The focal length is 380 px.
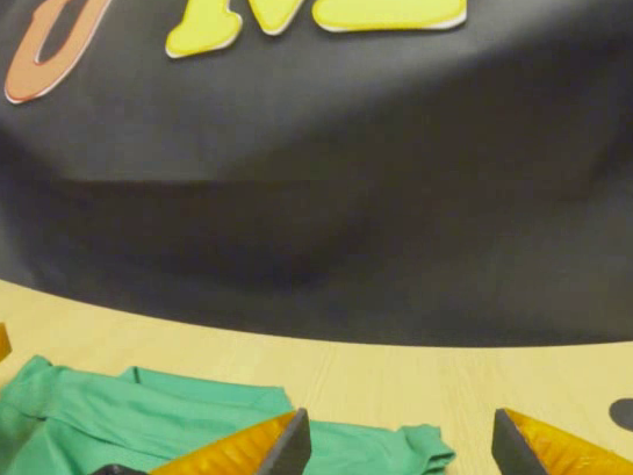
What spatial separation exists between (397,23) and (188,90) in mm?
375

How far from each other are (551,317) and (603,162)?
31.4cm

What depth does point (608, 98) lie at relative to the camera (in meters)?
0.40

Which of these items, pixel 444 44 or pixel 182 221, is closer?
pixel 444 44

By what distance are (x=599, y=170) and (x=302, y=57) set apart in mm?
507

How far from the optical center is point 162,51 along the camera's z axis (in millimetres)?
593

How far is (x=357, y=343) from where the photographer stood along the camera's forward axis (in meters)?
0.63

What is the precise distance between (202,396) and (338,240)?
33.6 cm

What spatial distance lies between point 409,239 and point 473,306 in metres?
0.17

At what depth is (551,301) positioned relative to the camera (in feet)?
1.70

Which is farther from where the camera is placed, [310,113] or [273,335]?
[273,335]

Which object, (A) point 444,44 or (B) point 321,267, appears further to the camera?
(B) point 321,267

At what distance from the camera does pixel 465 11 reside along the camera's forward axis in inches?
17.00

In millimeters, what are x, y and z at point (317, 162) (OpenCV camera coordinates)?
(-1, -131, 563)

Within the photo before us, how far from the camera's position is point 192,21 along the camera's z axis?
1.855 ft

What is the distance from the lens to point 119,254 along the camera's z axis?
0.71 meters

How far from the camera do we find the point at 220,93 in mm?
581

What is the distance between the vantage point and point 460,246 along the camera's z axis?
1.763ft

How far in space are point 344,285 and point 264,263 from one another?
0.14m

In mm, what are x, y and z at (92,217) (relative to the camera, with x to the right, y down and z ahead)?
(-499, -54, 706)

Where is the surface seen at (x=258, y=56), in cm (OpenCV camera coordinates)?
(-11.3, -33.4, 54.3)
